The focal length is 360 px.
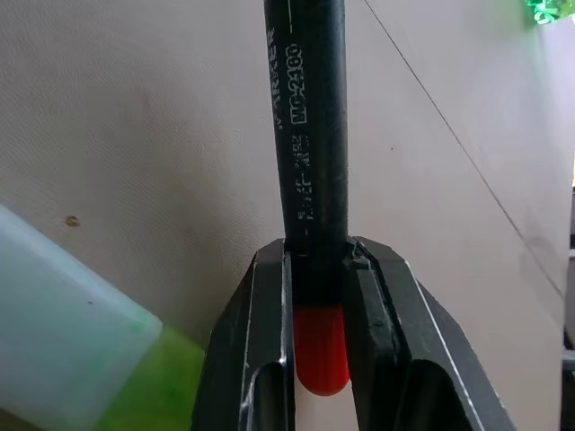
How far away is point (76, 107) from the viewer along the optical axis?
8.9 cm

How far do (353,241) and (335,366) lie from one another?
0.035 metres

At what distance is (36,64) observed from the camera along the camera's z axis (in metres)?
0.085

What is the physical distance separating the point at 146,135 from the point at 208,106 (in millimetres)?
23

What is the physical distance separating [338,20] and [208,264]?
0.233ft

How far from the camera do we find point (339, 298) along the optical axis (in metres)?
0.088

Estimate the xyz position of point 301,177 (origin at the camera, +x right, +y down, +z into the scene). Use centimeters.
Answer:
(0.4, -0.8, 7.9)

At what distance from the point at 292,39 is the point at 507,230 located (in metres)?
0.241

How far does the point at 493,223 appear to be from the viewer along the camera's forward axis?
0.237m

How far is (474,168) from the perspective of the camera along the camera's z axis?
9.02 inches

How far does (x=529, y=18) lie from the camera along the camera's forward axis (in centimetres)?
36.2

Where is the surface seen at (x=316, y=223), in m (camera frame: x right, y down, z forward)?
(0.008, 0.002, 0.082)

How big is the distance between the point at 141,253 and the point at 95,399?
36mm

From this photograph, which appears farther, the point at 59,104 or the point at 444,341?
the point at 59,104

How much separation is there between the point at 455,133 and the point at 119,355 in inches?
8.62

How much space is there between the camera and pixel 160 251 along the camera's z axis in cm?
9.6

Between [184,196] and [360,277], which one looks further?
[184,196]

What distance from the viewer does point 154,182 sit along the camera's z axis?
98mm

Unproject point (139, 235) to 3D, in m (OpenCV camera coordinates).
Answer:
(-0.038, 0.005, 0.093)

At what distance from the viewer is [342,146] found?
3.07 inches
